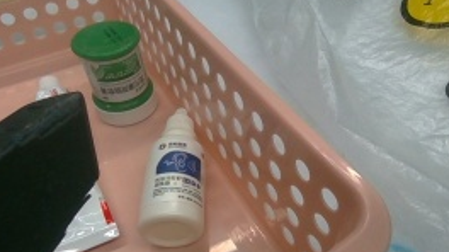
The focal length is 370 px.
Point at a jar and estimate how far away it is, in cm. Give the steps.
Pixel: (114, 72)
Opposite edges: (99, 22), (133, 124)
Apparent size = √((133 - 99)² + (124 - 22)²) = 108 px
Real size ≈ 6.5 cm
Depth = focal length · real size / apparent size = 370 · 6.5 / 108 = 22.3 cm
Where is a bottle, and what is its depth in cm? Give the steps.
Pixel: (174, 186)
Opposite edges: (144, 176), (202, 177)
Apparent size = √((202 - 144)² + (177 - 176)²) = 58 px
Real size ≈ 2.8 cm
Depth = focal length · real size / apparent size = 370 · 2.8 / 58 = 17.9 cm
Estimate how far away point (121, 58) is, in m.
0.211
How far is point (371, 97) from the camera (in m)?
0.266
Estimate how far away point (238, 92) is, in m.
0.158
